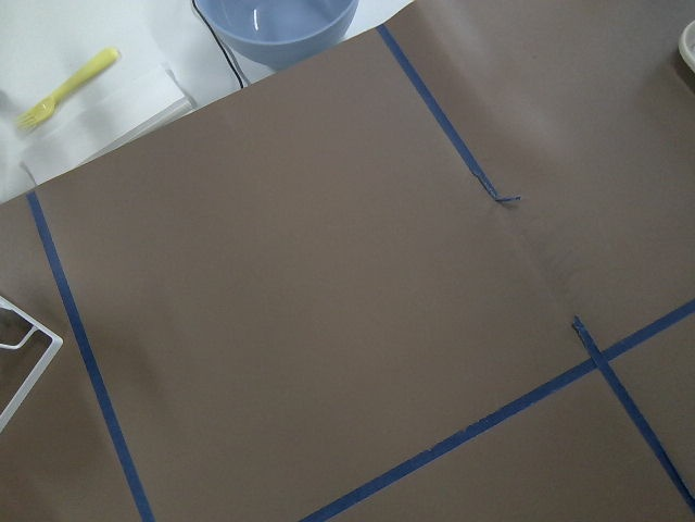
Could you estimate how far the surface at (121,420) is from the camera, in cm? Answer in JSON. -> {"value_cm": 44.1}
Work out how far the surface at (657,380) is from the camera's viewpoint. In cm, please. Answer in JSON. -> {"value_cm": 42.7}
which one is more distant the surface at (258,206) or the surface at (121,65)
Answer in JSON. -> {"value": "surface at (121,65)"}
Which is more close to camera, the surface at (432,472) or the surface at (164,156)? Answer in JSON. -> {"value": "surface at (432,472)"}
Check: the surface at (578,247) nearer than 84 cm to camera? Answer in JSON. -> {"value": true}
